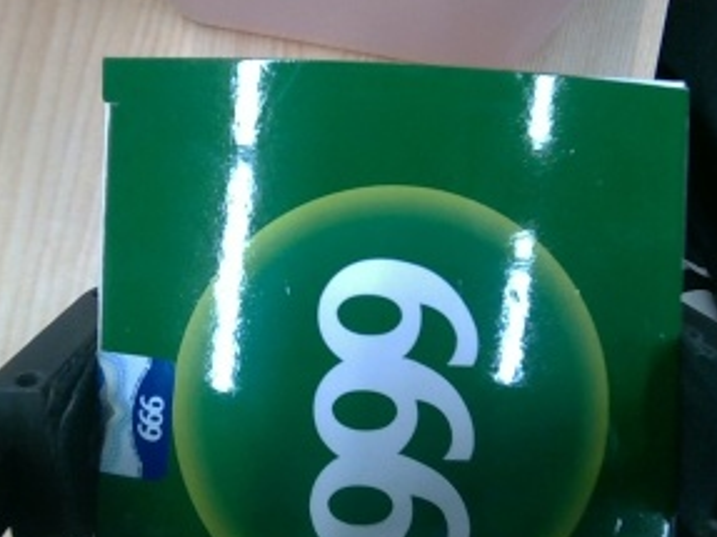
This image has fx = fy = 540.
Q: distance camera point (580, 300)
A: About 2.9 inches.
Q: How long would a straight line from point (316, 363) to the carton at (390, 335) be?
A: About 0.4 inches.
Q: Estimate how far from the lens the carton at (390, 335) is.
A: About 2.8 inches.
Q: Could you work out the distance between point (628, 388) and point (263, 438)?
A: About 1.9 inches.
